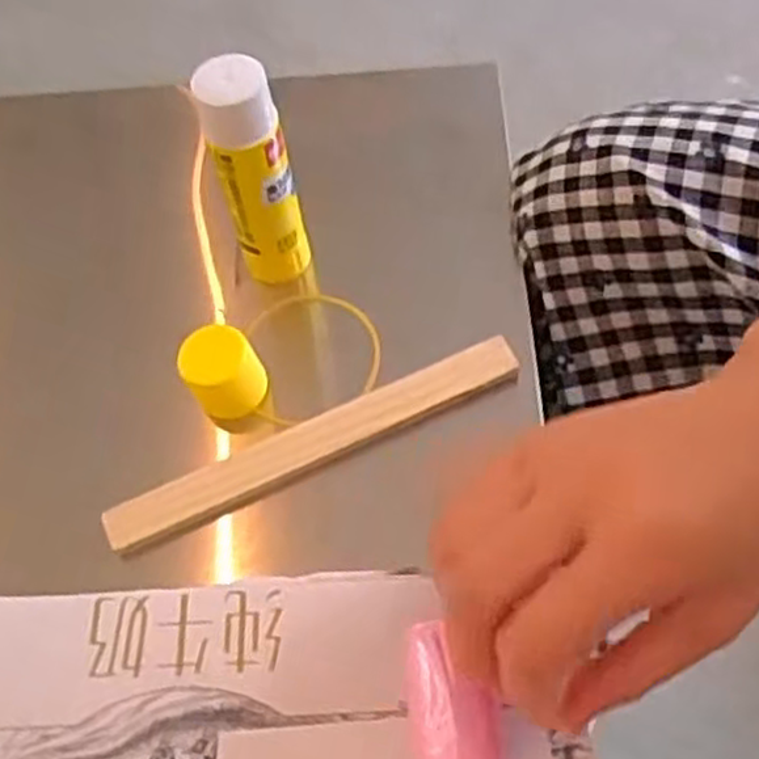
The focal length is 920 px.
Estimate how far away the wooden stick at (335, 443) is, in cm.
36.6
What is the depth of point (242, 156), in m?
0.366
